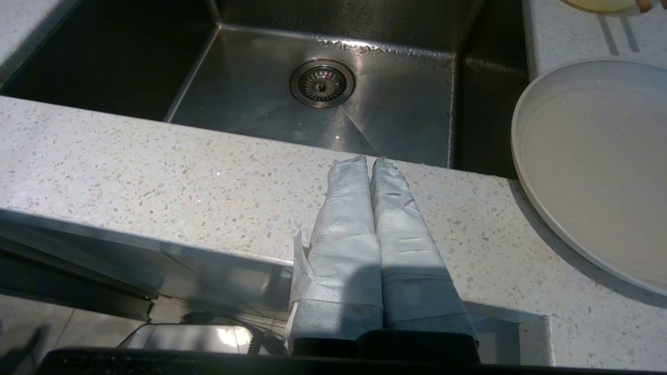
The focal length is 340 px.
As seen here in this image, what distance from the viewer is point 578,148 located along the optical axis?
258mm

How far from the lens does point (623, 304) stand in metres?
0.21

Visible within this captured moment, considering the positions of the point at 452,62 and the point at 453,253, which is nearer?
the point at 453,253

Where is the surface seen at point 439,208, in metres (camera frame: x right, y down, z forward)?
(0.078, 0.014, 0.248)

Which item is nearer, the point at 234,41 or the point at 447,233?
the point at 447,233

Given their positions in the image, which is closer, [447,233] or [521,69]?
[447,233]

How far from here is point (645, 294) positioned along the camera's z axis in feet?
0.69

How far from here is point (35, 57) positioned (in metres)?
0.37

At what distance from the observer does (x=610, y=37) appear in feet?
1.12

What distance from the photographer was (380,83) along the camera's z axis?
0.61 meters

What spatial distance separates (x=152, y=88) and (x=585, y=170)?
23.31 inches

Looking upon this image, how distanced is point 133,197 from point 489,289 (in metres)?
0.26

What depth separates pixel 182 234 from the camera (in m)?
0.24

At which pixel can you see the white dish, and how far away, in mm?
(598,162), 251 mm

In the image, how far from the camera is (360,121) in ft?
1.91

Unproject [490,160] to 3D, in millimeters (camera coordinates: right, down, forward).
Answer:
(181, -33, 389)

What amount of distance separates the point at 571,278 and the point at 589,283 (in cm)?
1.0

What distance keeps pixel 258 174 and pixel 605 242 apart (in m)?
0.24
